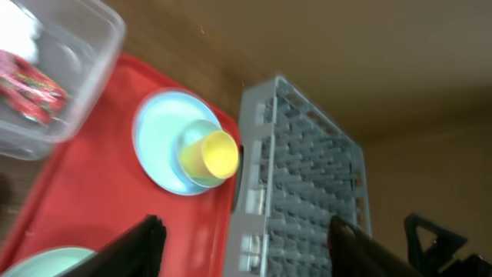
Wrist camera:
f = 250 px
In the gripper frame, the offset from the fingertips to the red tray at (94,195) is 205 mm to the left, 145 mm down and 198 mm forward.
